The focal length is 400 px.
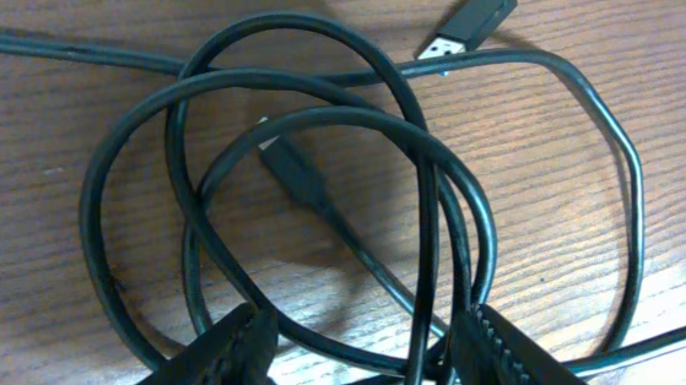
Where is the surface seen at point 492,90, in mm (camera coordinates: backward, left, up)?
(-149, -57, 39)

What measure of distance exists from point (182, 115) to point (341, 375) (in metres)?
0.10

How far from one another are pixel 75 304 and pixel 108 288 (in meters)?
0.01

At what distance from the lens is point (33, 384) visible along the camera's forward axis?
4.31 inches

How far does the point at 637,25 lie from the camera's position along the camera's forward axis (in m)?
0.17

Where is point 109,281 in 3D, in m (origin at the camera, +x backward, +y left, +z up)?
(-0.111, 0.063, -0.024)

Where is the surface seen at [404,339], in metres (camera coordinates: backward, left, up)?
(-0.139, -0.022, -0.051)

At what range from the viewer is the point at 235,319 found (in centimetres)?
8.6

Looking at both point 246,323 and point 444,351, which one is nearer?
point 246,323

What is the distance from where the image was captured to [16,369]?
4.27 inches

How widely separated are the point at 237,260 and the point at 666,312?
0.635ft

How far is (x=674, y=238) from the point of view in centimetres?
17.7

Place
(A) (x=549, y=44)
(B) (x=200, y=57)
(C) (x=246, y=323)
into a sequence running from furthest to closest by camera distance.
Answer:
(A) (x=549, y=44) → (B) (x=200, y=57) → (C) (x=246, y=323)

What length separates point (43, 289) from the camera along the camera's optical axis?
11.0 centimetres

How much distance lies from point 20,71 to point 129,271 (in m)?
0.06

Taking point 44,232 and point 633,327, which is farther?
point 633,327

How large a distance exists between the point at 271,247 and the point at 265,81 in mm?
50

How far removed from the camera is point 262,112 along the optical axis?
0.12m

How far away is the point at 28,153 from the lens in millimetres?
109

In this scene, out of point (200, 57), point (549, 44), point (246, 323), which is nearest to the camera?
point (246, 323)

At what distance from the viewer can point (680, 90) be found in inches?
7.01

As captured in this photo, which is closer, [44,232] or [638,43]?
[44,232]

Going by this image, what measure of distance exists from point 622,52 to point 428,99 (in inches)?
3.98
